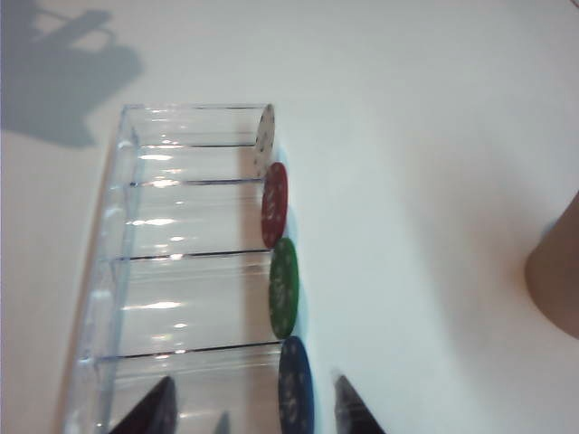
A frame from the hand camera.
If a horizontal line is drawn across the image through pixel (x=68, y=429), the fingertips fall above it.
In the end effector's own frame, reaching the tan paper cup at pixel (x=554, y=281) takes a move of 11.8 centimetres to the right, 3.4 centimetres down and 7.6 centimetres forward.
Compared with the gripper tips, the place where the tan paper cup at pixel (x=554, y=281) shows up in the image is higher.
